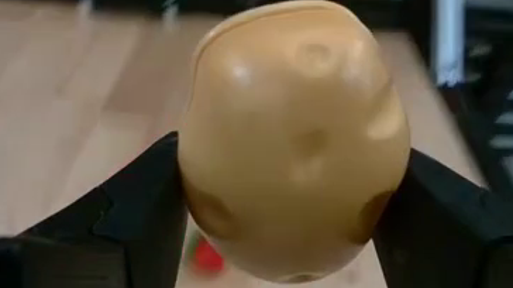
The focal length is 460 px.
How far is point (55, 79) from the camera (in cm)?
45.1
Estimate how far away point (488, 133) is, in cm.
42.4
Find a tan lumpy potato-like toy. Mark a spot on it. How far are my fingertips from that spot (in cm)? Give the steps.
Where the fingertips would meet: at (279, 156), depth ≈ 11.0 cm
Tan lumpy potato-like toy: at (296, 144), depth ≈ 7.6 cm
Forward = object depth - fingertip depth = 7.6 - 11.0 = -3.4 cm
Right of the fingertips ≈ 0.0 cm
Down from the fingertips ≈ -0.8 cm
Total distance = √(forward² + right² + down²) = √((-3.4)² + 0.0² + (-0.8)²) = 3.5 cm
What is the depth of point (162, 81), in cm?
46.1
